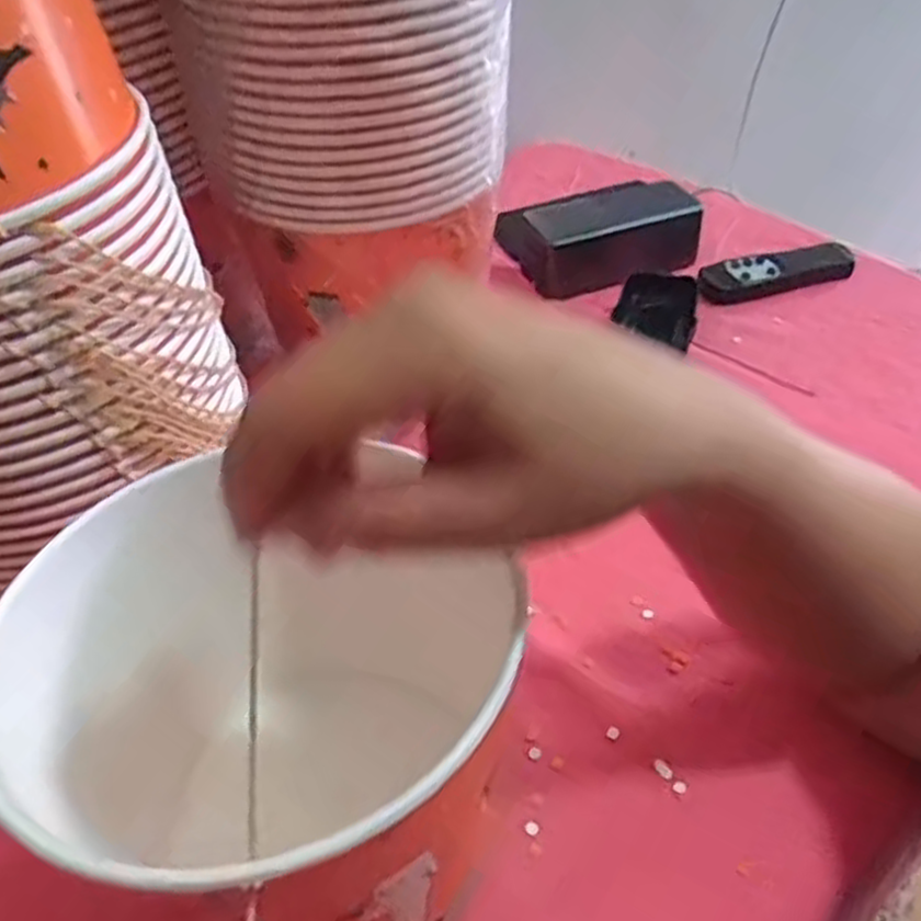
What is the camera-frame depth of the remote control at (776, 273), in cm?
60.0
